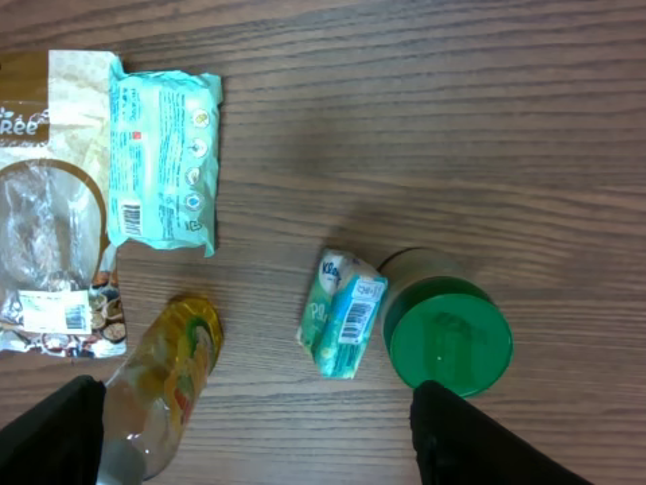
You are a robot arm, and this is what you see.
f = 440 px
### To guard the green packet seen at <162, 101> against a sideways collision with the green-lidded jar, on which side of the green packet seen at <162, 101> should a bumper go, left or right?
right

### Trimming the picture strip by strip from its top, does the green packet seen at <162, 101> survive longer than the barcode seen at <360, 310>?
no

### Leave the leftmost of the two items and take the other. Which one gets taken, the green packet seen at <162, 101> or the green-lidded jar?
the green-lidded jar

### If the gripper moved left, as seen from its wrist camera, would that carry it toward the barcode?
no

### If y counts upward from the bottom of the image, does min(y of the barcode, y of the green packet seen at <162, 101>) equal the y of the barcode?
yes

